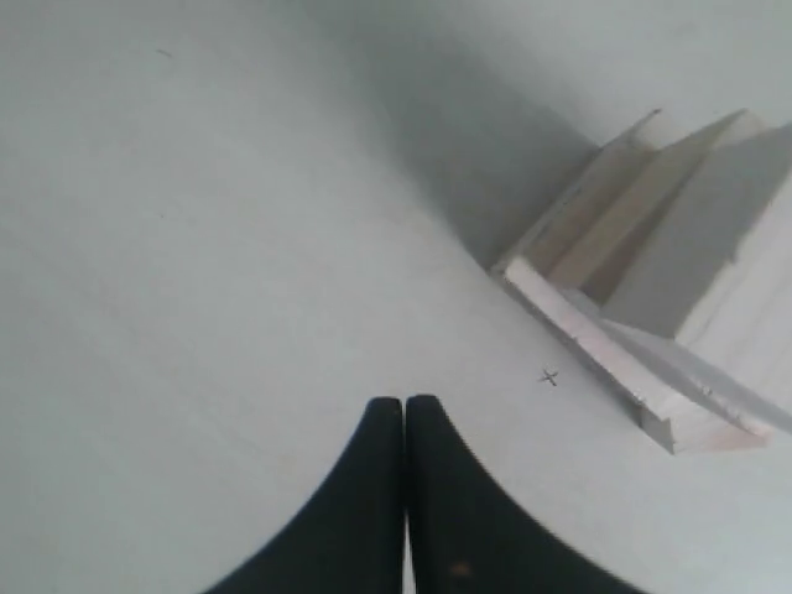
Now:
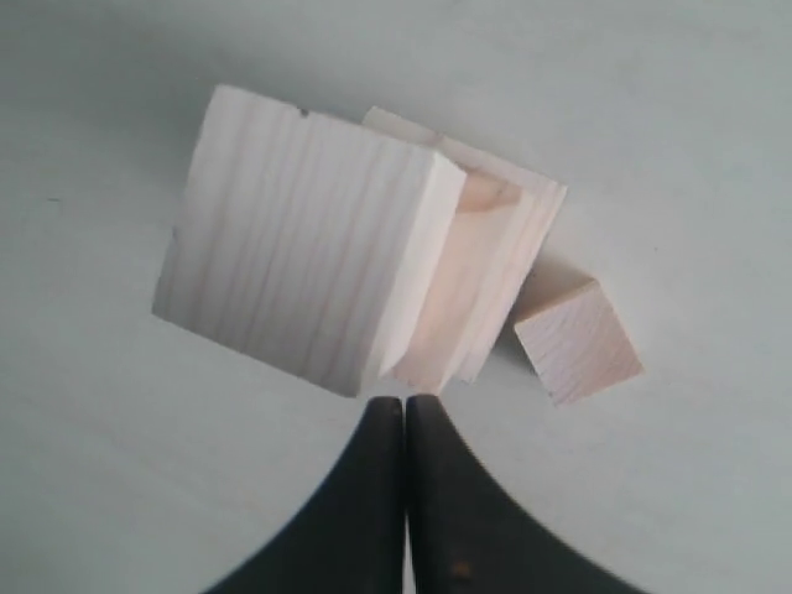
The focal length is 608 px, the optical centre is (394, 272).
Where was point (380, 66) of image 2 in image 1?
[583, 67]
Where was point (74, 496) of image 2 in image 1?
[62, 387]
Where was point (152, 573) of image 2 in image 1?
[129, 495]
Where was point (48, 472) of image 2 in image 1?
[38, 350]
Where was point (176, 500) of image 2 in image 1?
[190, 425]
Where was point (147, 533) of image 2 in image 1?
[140, 451]
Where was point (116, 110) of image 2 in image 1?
out of view
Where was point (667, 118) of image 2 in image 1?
out of view
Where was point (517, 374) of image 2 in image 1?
[605, 406]
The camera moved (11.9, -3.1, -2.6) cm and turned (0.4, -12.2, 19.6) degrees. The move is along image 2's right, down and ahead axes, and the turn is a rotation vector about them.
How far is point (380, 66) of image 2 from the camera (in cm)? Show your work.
Match in image 1: (583, 67)
Lens distortion: small
Corrected for the turn = (583, 67) rotated by (-0.4, 12.2, -19.6) degrees = (645, -23)
Disparity in x = 645 - 380 = 265 px
Pixels from centre = 645 - 394 = 251 px
Depth = (focal length * move right - pixels from centre * move ahead) / disparity = (608 * 11.9 - 251 * (-2.6)) / 265 = (7235.2 - (-652.6)) / 265 = 7887.8 / 265 = 29.8 cm
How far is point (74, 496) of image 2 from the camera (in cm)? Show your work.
Match in image 1: (62, 387)
Lens distortion: small
Corrected for the turn = (62, 387) rotated by (-0.4, 12.2, -19.6) degrees = (264, 458)
Disparity in x = 264 - 74 = 190 px
Pixels from centre = 264 - 394 = -130 px
Depth = (focal length * move right - pixels from centre * move ahead) / disparity = (608 * 11.9 - (-130) * (-2.6)) / 190 = (7235.2 - 338) / 190 = 6897.2 / 190 = 36.3 cm
